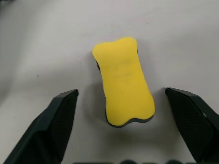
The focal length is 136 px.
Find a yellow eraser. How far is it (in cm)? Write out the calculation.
Position in the image: (125, 80)
Edge pixels: (103, 86), (144, 77)
Span in the image = √((144 - 103)² + (86 - 77)²) = 42 px
Physical span ≈ 3.1 cm
Depth = focal length × physical span / span in the image = 136 × 3.1 / 42 = 10.0 cm
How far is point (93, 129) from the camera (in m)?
0.10
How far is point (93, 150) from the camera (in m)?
0.09
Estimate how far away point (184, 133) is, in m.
0.08
